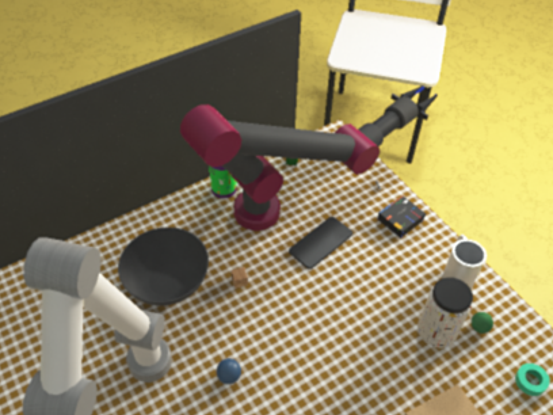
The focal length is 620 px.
(1) Which of the spot at pixel column 392, row 57 and the mug at column 466, row 255 is the camera farther from?
Solution: spot at pixel column 392, row 57
(2) From the camera's point of view, is the spot at pixel column 54, row 366 more than 0.4 m away? (yes/no)
Solution: yes
(3) How far does the spot at pixel column 350, row 130 lie from the point of view of this shot in metres? Number only.
Solution: 1.43
(4) How far off is the spot at pixel column 437, row 403 from whoever took this picture in metres? Number only.
Solution: 1.14
(5) Give me the range from the camera to the spot at pixel column 119, row 269. Measure in metres. Number only.
Solution: 1.27
(6) Looking at this photo, would you say the spot at pixel column 278, row 270 is nearer to the camera than the spot at pixel column 186, row 84? (yes/no)
Solution: yes
